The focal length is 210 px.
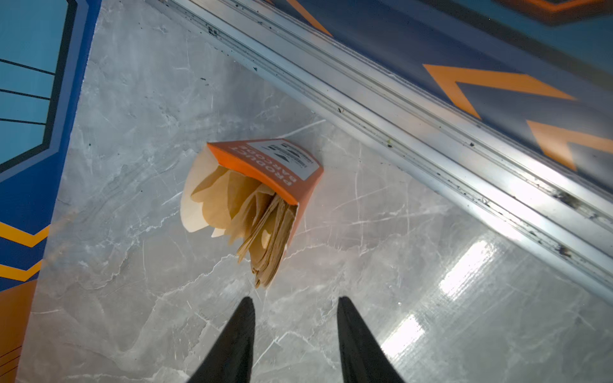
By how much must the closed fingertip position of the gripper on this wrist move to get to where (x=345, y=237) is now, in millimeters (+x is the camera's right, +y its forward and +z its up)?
(46, 114, 3)

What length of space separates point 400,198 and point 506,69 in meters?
0.103

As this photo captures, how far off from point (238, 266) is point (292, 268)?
68 millimetres

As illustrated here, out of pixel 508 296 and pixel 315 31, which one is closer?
pixel 508 296

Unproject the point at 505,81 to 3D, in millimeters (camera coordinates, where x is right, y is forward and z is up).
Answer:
(127, 132, 60)

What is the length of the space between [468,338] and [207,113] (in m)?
0.325

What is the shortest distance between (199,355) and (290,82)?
343mm

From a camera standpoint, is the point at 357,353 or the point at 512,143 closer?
the point at 357,353

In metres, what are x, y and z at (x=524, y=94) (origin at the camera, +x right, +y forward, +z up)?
(0.140, 0.134, 0.053)

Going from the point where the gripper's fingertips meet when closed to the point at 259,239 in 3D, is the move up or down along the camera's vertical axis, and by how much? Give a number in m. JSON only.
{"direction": "up", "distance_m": 0.020}

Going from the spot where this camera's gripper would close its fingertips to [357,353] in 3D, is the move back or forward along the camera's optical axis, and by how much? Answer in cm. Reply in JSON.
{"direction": "back", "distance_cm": 2.7}

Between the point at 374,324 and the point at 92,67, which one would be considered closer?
the point at 374,324

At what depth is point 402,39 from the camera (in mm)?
156

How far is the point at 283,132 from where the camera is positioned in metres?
0.218

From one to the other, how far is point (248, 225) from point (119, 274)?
329 millimetres

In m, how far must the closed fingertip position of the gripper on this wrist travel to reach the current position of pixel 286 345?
0.191

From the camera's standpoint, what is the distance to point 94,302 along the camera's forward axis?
0.354 m

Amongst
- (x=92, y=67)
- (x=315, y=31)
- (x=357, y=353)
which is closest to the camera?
(x=357, y=353)

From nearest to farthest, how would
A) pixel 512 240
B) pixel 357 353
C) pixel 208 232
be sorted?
pixel 357 353 < pixel 512 240 < pixel 208 232

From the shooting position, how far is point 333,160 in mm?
204

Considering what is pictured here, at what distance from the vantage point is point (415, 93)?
20.7 centimetres

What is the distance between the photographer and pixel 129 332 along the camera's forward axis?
13.10 inches

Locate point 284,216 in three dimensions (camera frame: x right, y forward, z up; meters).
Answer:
(-0.008, 0.114, -0.015)

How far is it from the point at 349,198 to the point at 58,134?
457 millimetres

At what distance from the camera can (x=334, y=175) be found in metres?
0.205

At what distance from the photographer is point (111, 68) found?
0.286 m

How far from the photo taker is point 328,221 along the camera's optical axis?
212 mm
